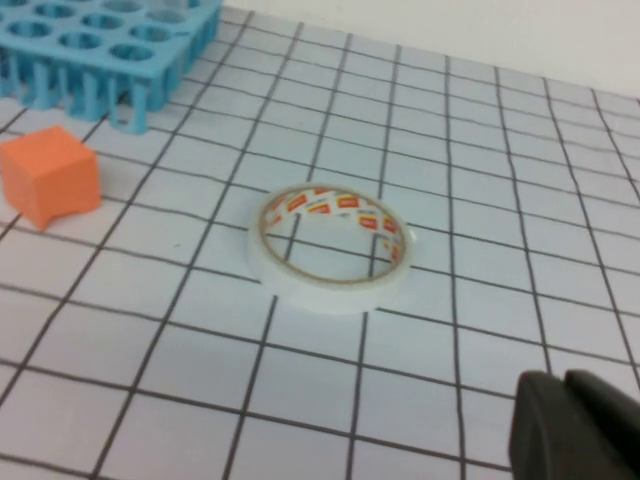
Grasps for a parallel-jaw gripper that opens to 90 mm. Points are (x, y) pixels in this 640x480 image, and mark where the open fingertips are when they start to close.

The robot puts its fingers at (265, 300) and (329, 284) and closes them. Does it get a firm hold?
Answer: No

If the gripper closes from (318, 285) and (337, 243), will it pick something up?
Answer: No

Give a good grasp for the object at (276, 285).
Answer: [[232, 223], [288, 238]]

